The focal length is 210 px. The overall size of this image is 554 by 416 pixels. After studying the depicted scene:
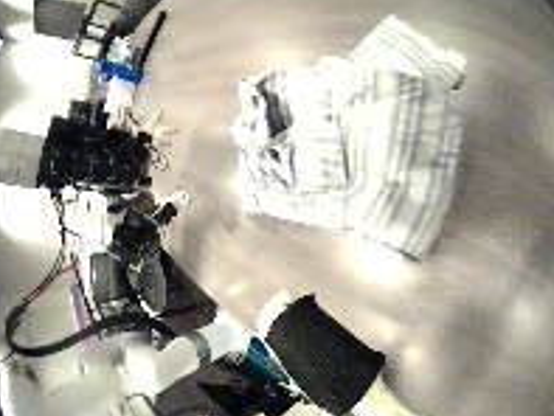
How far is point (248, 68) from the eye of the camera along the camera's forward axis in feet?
1.408

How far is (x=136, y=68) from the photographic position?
74.2cm

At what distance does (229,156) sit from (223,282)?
0.968 feet

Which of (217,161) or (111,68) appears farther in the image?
(111,68)

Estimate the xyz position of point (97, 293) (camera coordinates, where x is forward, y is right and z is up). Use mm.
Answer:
(1221, -1393, -697)

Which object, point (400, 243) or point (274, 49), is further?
point (274, 49)

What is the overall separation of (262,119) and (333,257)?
0.233m

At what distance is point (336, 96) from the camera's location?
24.9cm

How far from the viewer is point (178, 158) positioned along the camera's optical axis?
1.879 ft

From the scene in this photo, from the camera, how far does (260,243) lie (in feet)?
1.368

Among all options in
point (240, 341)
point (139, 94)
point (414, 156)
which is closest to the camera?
point (414, 156)

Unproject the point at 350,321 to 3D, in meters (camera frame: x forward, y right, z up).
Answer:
(0.319, 0.125, -0.182)

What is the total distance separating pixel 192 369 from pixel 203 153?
1.785ft

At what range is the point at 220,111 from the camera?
474 mm

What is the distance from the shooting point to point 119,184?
0.220 metres

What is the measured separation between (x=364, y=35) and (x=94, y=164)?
45.8cm

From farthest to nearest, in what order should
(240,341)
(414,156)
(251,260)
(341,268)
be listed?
(240,341), (251,260), (341,268), (414,156)

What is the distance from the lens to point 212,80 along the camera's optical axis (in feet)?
1.621

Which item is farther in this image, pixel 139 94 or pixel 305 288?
pixel 139 94

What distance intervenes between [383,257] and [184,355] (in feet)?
1.522

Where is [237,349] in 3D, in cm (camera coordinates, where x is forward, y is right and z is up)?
(54.9, -10.1, -42.3)

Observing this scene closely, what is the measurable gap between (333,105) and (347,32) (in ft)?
0.671

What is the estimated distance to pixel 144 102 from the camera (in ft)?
2.419
